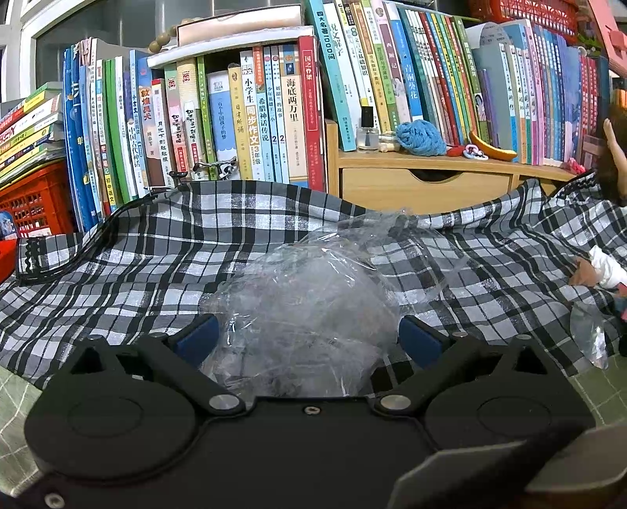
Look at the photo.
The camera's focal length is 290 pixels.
Relative to the camera, is point (229, 103) farther off than point (457, 366)?

yes

Would point (452, 192) be more than 750 mm from the camera in this shot?

no

Need depth of point (503, 264) from the camera. Tell me briefly.

Approximately 250 mm.

Estimate how far from the lens point (517, 138) is. Tell me briefly.

308 mm, roughly.

What distance is point (417, 208) from the camera at? Tell me briefly.

Approximately 320 mm.

What's the camera's distance to point (97, 410)? Tell me briefly.

45 mm or so.

